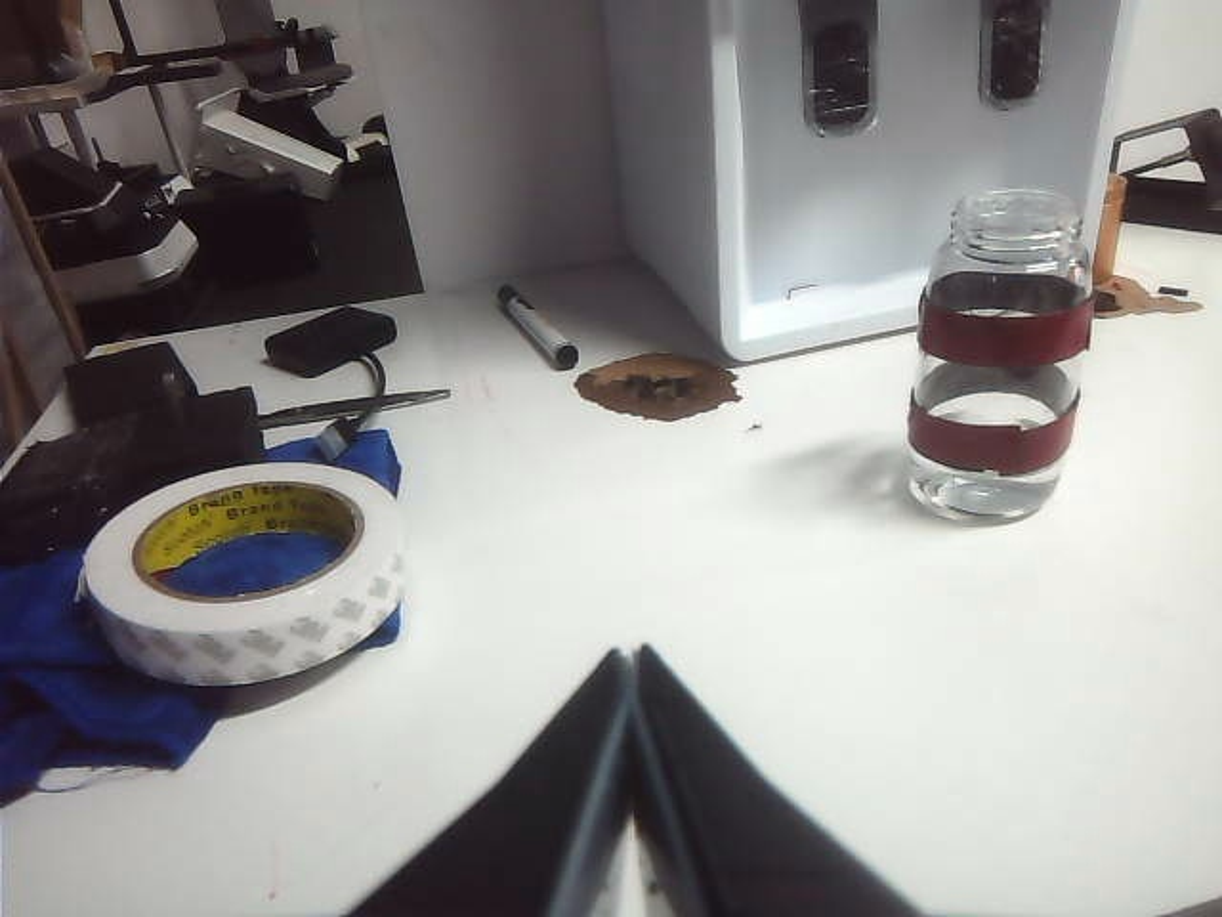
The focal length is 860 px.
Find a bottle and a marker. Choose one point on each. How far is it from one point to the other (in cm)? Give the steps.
Bottle: at (1007, 306), depth ≈ 32.7 cm
Marker: at (562, 352), depth ≈ 55.9 cm
Difference across the image ≈ 18.5 cm
Depth difference = 55.9 − 32.7 = 23.2 cm
Total distance = √(difference across the image² + depth difference²) = √(18.5² + 23.2²) = 29.7 cm
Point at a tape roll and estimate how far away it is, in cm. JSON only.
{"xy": [270, 635], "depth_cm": 30.4}
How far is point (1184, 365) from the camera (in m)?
0.48
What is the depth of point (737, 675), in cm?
32.2
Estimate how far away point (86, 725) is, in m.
0.30
